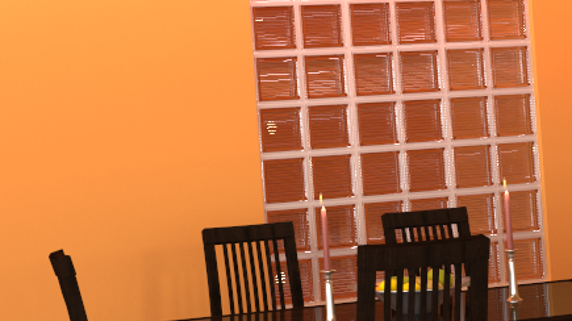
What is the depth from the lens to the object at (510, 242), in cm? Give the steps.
Edge pixels: (505, 180), (514, 304)
Actual size across the line of sight ≈ 32.2 cm
Size in pixels = √((514 − 505)² + (304 − 180)²) = 124 px
Focal length ≈ 1170 px
Distance = focal length × actual size / size in pixels = 1170 × 32.2 / 124 = 303.8 cm
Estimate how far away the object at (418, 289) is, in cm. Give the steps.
Edge pixels: (374, 289), (469, 290)
Actual size across the line of sight ≈ 23.9 cm
Size in pixels = √((469 − 374)² + (290 − 289)²) = 95 px
Distance = focal length × actual size / size in pixels = 1170 × 23.9 / 95 = 294.3 cm
